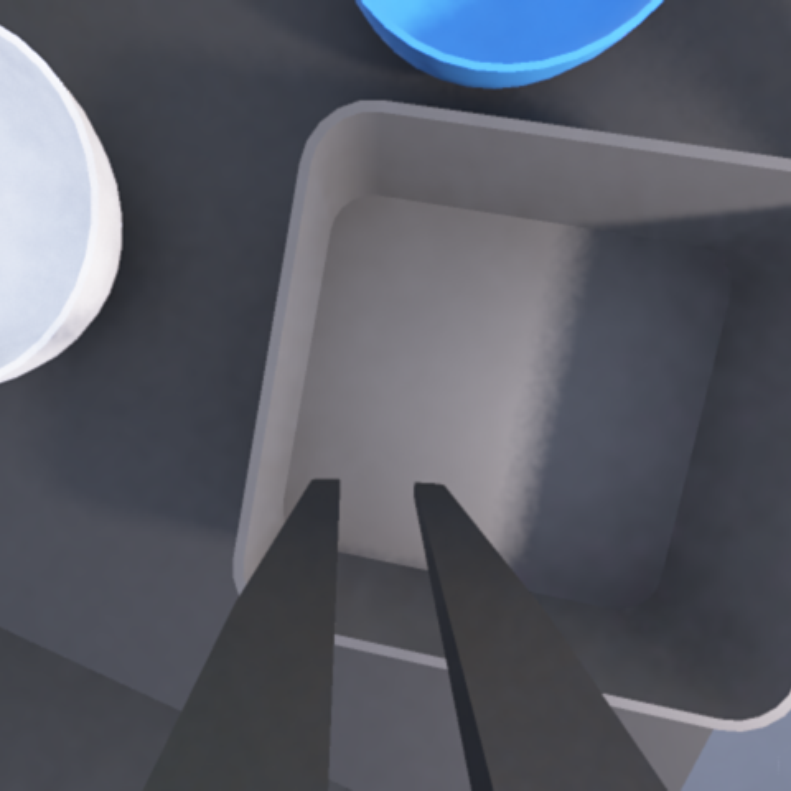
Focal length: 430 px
Query: which closer to fingertip, the bin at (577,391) or point (760,330)
Result: The bin
Query: Tell me the along-axis distance from the gripper's tips to point (765,297).
Result: 10.5 cm
Query: Which way should the end effector shift to line up with point (765,297), left or right?
Result: Right
Query: Is moving up or moving down in the wrist cam view what aims the gripper at point (765,297)?
Result: Up
